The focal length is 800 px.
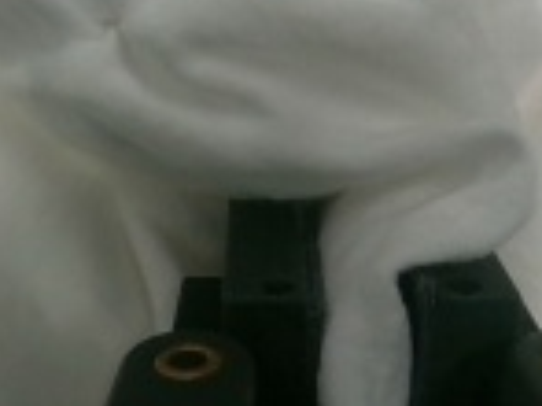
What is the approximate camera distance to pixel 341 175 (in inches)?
3.91

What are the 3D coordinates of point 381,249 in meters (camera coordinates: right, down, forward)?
(0.012, 0.005, 0.090)

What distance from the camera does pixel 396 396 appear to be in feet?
0.271

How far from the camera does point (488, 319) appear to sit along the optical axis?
0.078 meters

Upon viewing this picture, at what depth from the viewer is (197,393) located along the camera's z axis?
0.223 feet

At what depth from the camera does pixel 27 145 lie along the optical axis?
159 millimetres

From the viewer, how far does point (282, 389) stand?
8.0 cm

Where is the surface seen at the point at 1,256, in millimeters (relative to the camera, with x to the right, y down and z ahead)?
(-51, 10, 151)

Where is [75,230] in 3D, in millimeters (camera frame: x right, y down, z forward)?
(-37, 5, 152)

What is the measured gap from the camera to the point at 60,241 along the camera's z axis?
15.1 centimetres

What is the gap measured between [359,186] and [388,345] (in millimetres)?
23

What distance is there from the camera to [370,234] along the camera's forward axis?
9.2 cm

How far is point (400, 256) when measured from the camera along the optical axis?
0.088 m
